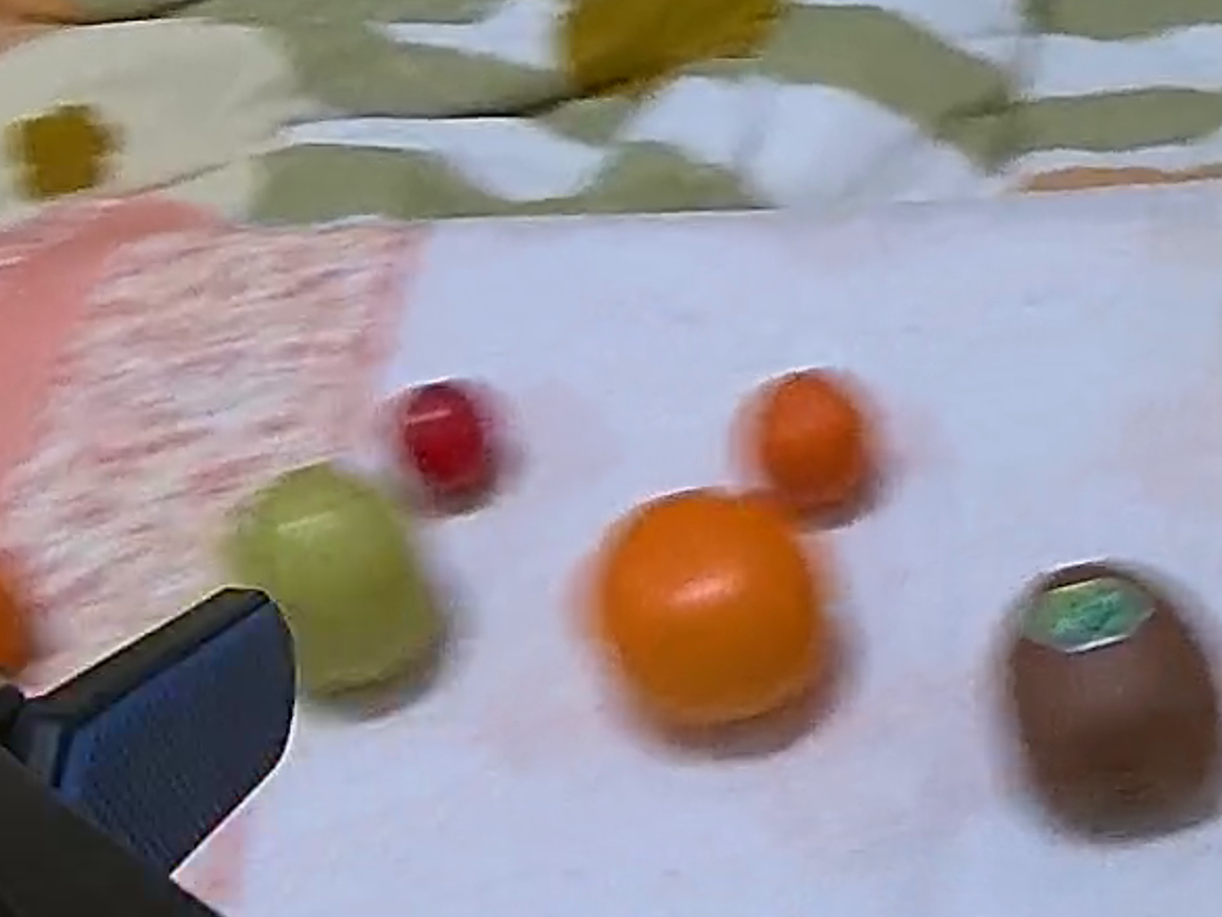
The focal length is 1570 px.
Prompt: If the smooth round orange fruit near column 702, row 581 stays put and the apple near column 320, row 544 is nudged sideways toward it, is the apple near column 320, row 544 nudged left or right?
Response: right

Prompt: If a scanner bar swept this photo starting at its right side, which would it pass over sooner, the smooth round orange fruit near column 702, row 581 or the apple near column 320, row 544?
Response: the smooth round orange fruit

